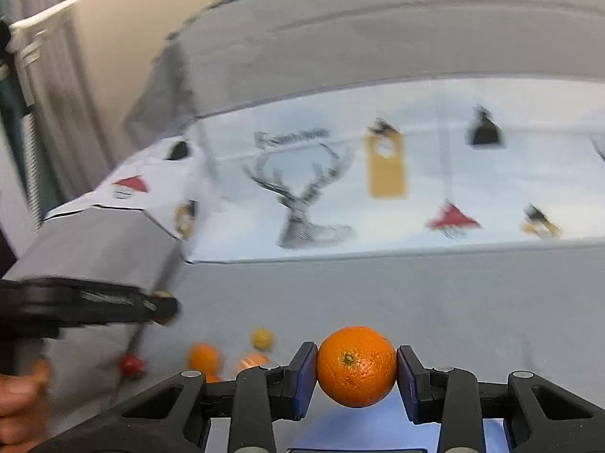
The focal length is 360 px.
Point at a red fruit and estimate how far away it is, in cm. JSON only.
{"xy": [130, 365], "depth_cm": 37.9}
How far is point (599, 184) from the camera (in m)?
0.51
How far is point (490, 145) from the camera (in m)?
0.53
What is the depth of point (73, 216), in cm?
43.2
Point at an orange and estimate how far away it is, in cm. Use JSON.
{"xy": [356, 367], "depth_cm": 12.7}
